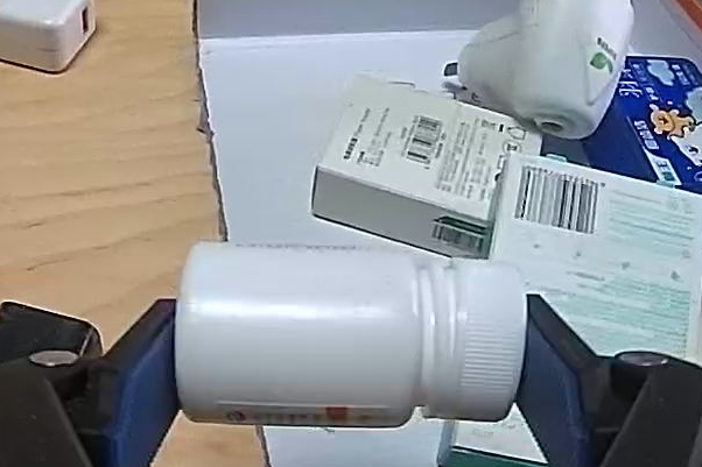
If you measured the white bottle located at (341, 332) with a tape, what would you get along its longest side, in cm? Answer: Approx. 5.4 centimeters
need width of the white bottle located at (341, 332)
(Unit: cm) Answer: Approx. 2.9 centimeters
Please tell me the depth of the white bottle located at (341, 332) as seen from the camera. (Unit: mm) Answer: Approx. 131 millimeters
